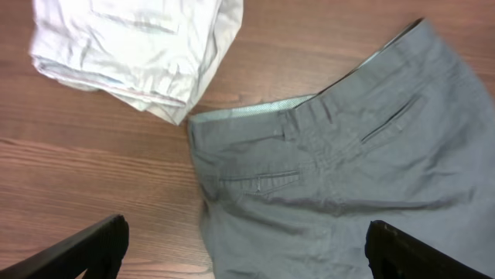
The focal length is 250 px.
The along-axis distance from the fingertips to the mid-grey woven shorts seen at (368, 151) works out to 29.3 centimeters.
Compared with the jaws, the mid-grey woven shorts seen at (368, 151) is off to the right.
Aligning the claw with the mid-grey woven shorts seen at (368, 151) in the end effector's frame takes 19.8 centimeters right and 12.7 centimeters down.
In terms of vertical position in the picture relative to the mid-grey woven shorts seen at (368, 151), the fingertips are further down.
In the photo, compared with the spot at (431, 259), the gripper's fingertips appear higher.
